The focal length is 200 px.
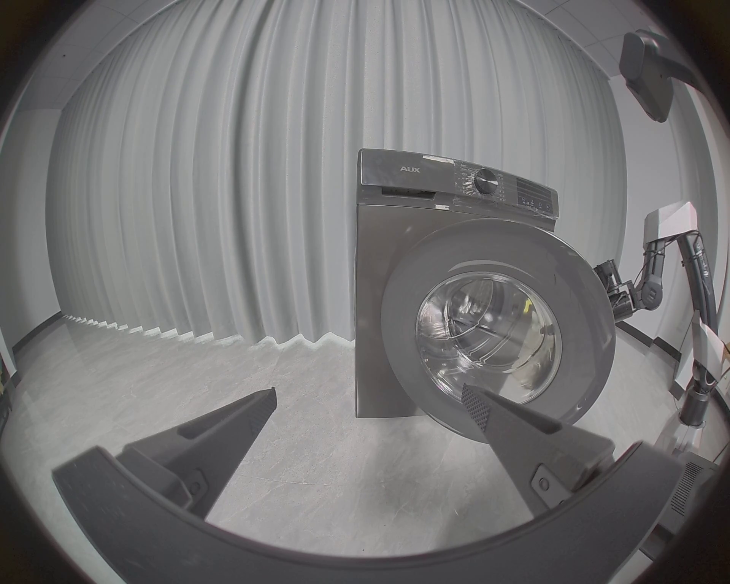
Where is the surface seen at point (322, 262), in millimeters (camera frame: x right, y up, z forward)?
(-216, 152, 1024)

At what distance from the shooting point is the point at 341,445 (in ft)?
1.859

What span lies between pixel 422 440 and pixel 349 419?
281mm

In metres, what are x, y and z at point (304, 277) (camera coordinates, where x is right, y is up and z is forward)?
(-0.306, 0.075, 0.995)

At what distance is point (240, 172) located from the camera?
2.553 ft

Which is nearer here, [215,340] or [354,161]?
[354,161]

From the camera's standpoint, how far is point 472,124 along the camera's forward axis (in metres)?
0.762

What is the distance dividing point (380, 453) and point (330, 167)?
118.4cm

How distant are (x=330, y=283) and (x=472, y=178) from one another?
0.815m

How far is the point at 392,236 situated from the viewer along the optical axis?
1.439 ft

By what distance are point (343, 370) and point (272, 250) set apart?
69.5 centimetres

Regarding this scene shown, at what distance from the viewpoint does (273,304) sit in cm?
100.9

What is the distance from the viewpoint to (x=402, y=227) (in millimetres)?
431

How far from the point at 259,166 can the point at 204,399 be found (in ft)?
3.551

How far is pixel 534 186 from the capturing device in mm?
399

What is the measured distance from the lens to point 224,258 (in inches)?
35.80

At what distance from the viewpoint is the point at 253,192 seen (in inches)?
32.26

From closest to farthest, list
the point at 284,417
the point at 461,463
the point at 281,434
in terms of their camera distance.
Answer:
the point at 461,463, the point at 281,434, the point at 284,417

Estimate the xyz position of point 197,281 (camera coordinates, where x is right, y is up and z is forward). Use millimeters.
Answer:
(-974, 60, 945)

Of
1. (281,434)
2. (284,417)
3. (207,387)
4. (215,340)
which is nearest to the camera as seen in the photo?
(281,434)

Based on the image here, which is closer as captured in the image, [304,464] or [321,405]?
[304,464]

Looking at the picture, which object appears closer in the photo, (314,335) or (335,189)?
(335,189)

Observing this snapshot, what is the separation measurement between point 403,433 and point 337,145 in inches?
48.56
